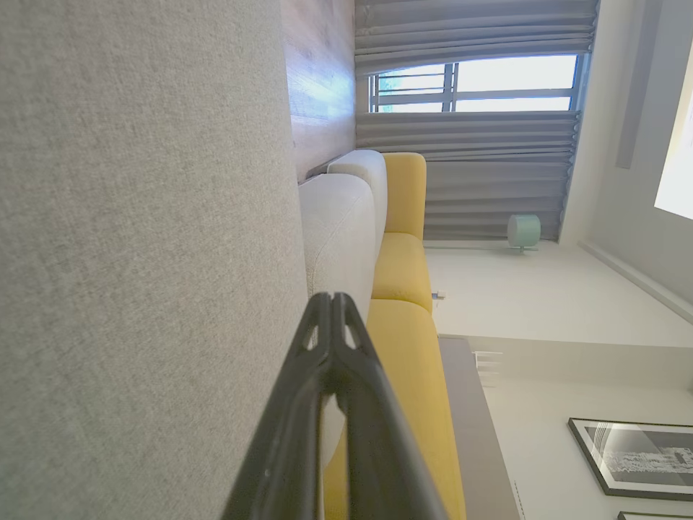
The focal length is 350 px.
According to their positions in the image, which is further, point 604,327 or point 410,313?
point 604,327

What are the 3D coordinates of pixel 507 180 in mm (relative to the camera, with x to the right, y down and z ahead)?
(1562, -773, 3521)

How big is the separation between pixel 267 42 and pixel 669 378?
260.8cm

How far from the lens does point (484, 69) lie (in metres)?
3.39

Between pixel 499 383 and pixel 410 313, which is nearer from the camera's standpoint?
pixel 410 313

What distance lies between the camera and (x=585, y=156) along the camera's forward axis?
3.28 meters

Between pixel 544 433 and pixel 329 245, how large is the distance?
163.3 centimetres

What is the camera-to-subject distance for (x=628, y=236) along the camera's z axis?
2.93 meters

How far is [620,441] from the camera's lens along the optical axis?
1592mm

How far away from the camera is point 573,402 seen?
1.88 meters

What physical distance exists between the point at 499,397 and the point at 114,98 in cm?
217.9

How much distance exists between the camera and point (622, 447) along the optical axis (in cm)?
156.3

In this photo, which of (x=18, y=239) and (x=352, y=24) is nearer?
(x=18, y=239)

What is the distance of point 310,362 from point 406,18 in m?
3.80

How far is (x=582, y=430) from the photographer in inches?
65.52

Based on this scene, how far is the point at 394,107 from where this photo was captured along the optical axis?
3575 mm

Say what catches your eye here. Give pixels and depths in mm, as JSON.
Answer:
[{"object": "yellow seat", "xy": [404, 266], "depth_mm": 2169}]

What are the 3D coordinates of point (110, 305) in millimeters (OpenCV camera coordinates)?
(-87, 17, 124)
